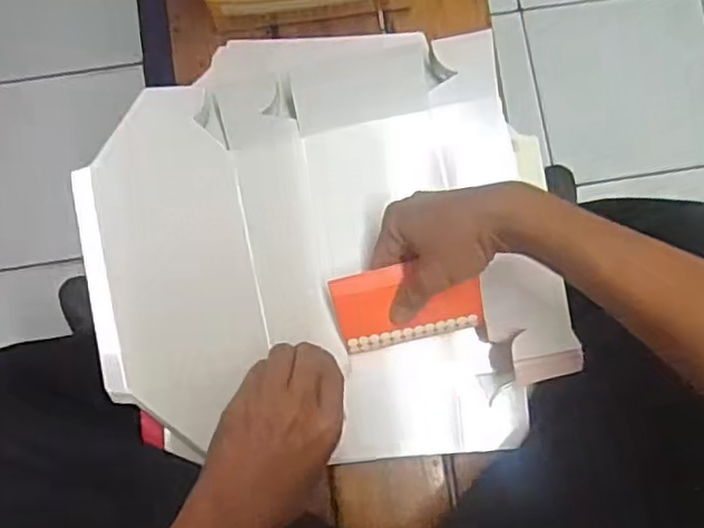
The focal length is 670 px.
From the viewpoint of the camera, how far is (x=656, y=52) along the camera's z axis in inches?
43.07

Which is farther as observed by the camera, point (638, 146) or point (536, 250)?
point (638, 146)

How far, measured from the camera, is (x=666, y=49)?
1088mm

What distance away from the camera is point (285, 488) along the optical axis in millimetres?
414

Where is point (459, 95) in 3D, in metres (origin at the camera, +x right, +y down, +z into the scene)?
(0.087, -0.137, 0.544)

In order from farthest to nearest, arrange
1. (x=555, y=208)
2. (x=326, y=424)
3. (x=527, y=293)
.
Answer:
(x=527, y=293)
(x=326, y=424)
(x=555, y=208)

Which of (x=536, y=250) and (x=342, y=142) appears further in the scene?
(x=342, y=142)

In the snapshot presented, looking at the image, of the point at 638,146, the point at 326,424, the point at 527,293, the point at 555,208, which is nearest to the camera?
the point at 555,208

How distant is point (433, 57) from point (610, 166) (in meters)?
0.761

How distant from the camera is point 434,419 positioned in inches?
21.20

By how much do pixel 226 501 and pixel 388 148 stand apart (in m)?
0.296

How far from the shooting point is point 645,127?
1.138m

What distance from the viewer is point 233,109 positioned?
53.6 centimetres

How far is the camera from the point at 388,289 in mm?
505

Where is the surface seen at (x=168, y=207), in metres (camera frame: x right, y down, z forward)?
(-0.142, -0.044, 0.517)

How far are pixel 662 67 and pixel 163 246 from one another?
0.932m

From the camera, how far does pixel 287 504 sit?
414mm

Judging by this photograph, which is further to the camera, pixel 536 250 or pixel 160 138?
pixel 160 138

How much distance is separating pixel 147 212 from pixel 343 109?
0.175 metres

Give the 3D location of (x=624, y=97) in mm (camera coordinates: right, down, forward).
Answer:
(467, -285, 1145)

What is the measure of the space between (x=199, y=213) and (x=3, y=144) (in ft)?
2.373

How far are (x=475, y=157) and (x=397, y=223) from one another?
11.4 cm

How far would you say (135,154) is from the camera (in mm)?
512
